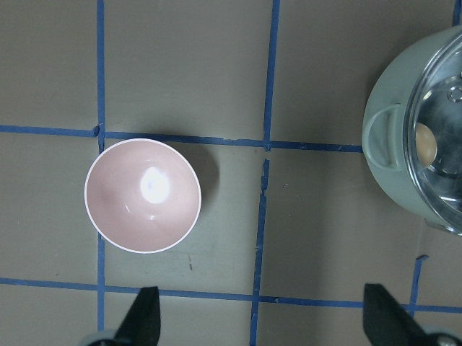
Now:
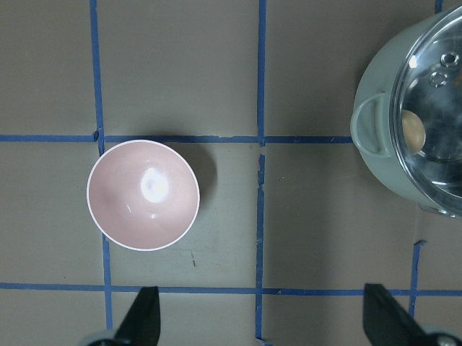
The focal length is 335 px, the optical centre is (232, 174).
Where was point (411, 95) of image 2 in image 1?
[424, 107]
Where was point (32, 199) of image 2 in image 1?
[27, 193]
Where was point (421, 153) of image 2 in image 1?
[430, 167]
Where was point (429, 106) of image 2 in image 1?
[441, 120]
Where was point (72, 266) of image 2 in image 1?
[65, 263]
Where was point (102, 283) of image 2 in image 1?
[96, 283]
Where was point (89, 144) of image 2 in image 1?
[88, 139]
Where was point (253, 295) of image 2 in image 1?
[250, 303]
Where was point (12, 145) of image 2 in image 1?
[9, 136]
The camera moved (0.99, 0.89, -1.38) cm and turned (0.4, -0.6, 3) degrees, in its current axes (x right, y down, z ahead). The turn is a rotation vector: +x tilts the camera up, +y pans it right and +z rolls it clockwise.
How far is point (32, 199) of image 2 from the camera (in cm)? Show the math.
Same point in image 1: (27, 193)
Lens distortion: small
Corrected for the turn = (27, 193) rotated by (-0.4, 0.6, -3) degrees = (33, 206)
Disparity in y = 206 - 199 = 7 px, too small to triangulate
Depth ≈ 51.7 cm
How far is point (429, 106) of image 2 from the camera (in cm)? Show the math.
Same point in image 1: (441, 120)
Lens distortion: small
Corrected for the turn = (441, 120) rotated by (-0.4, 0.6, -3) degrees = (443, 111)
Disparity in x = 443 - 429 = 14 px
Pixels from centre = 443 - 232 = 211 px
Depth = (focal length × move right - pixels from centre × move ahead) / disparity = (335 × 0.99 - 211 × (-1.38)) / 14 = (331.65 - (-291.18)) / 14 = 622.83 / 14 = 44.5 cm
